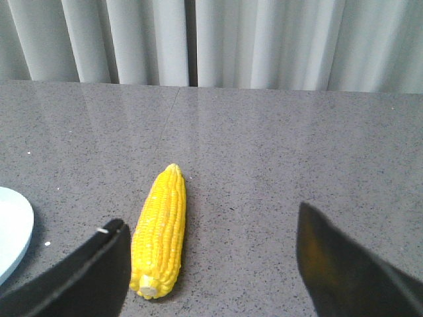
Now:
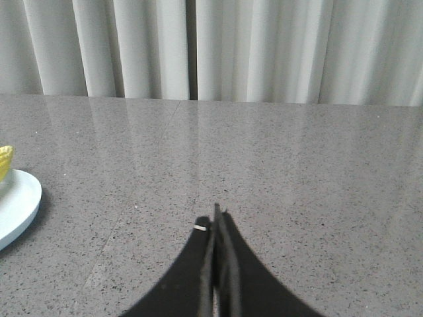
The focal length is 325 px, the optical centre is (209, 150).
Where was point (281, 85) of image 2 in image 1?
[288, 71]
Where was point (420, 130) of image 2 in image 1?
out of view
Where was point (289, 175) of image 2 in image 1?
[298, 187]
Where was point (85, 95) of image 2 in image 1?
[77, 80]
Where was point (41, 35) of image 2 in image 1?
[24, 16]
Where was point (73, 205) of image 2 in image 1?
[68, 230]
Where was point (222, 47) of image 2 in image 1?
[225, 30]
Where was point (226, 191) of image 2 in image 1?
[232, 209]
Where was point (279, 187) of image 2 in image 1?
[288, 204]
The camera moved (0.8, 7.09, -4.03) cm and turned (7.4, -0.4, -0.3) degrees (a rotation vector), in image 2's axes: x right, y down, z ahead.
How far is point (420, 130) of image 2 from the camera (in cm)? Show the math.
Match in image 1: out of view, so can't triangulate
Depth ≈ 60.4 cm
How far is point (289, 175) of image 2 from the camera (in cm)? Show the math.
Match in image 1: (298, 187)
Lens distortion: small
With the camera's turn undone = (298, 187) rotated by (-7.4, 0.4, 0.3) degrees = (302, 231)
Disparity in y = 231 - 175 = 56 px
Pixels from centre = 231 - 150 = 81 px
Depth = (focal length * move down - pixels from centre * move ahead) / disparity = (325 * 7.09 - 81 * (-4.03)) / 56 = (2304.25 - (-326.43)) / 56 = 2630.68 / 56 = 47.0 cm
